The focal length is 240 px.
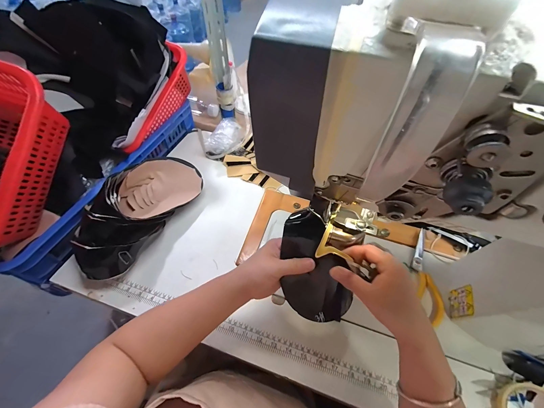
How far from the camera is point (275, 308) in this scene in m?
0.463

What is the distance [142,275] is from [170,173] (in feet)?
0.754

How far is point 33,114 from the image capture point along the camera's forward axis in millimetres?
385

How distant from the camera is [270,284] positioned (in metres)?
0.334

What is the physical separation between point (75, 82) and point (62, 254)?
0.405 metres

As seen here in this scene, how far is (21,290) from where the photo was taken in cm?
101.1

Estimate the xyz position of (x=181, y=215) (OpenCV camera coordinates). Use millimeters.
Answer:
(-207, 27, 554)

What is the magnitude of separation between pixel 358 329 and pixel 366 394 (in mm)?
88

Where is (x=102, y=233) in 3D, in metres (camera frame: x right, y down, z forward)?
(-0.307, 0.053, 0.439)

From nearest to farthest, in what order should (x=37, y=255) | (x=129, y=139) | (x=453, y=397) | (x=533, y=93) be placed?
(x=533, y=93)
(x=453, y=397)
(x=37, y=255)
(x=129, y=139)

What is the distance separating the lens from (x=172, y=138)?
2.362 feet

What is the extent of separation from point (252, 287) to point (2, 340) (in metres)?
1.292

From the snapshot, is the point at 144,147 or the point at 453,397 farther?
the point at 144,147

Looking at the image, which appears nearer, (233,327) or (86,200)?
(233,327)

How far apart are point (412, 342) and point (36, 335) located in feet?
4.581

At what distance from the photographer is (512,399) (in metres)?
0.369

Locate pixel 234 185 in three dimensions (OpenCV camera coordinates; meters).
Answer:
(-0.096, -0.048, 0.623)

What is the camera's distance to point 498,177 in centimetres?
14.7

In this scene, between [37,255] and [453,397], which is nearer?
[453,397]

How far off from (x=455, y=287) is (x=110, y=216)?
64.9 cm

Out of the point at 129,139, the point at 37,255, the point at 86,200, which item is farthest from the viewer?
the point at 129,139

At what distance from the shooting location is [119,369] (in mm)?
287

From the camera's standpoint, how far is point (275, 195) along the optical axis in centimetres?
57.0
